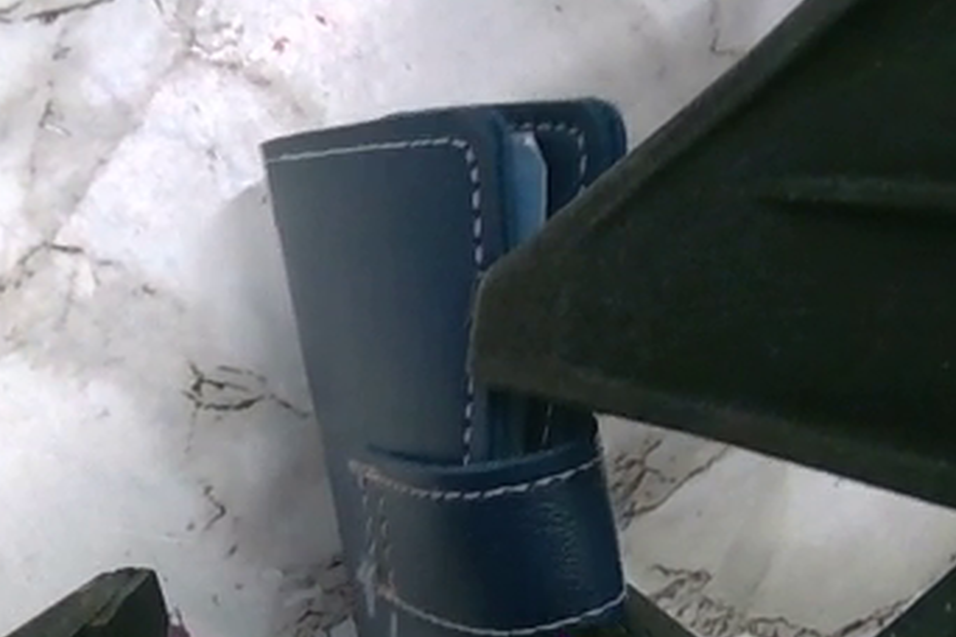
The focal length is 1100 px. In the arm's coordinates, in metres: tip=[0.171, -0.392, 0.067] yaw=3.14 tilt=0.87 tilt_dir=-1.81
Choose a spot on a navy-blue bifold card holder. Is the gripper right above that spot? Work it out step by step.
Navy-blue bifold card holder: pixel (479, 540)
Where the gripper would land: (298, 557)
Offset right in the image ≈ 0.009 m
Offset up in the image ≈ 0.010 m
Image right, in the arm's axes = (cos(yaw), sin(yaw)) = (cos(3.14), sin(3.14)) = (-1.000, 0.002)
Image up, in the arm's axes = (-sin(yaw), cos(yaw)) = (-0.002, -1.000)
Move = offset right * image right + offset up * image up = 0.009 * (-1.000, 0.002) + 0.010 * (-0.002, -1.000) = (-0.009, -0.010) m
Target = tip + move = (0.171, -0.392) + (-0.009, -0.010) = (0.162, -0.402) m
Length of the move = sqrt((-0.009)^2 + (-0.010)^2) = 0.013 m
Lined up (within 0.02 m)? 0.013 < 0.02, so yes
